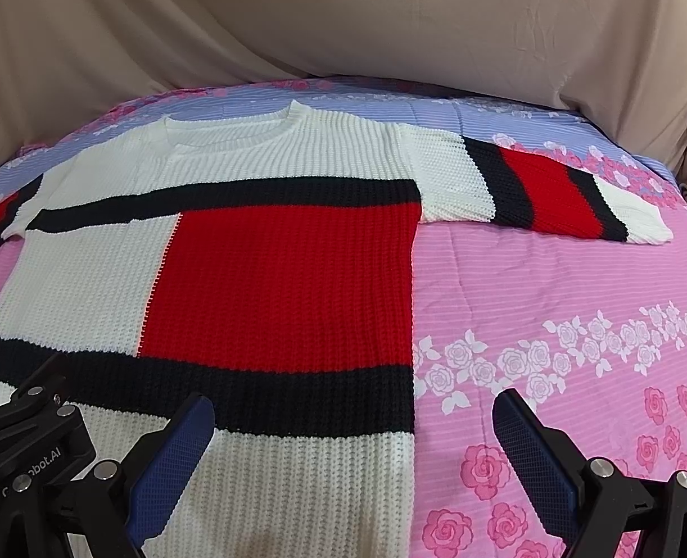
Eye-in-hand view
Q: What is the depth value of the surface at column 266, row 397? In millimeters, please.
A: 209 millimeters.
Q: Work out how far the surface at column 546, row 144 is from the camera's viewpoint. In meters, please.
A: 0.42 meters.
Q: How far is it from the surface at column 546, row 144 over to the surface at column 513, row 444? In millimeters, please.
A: 475 millimeters.
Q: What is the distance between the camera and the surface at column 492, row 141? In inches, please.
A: 16 inches.
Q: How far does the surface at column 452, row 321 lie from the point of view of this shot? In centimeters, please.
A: 25 centimeters.
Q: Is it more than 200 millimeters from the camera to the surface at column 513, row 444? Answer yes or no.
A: No.
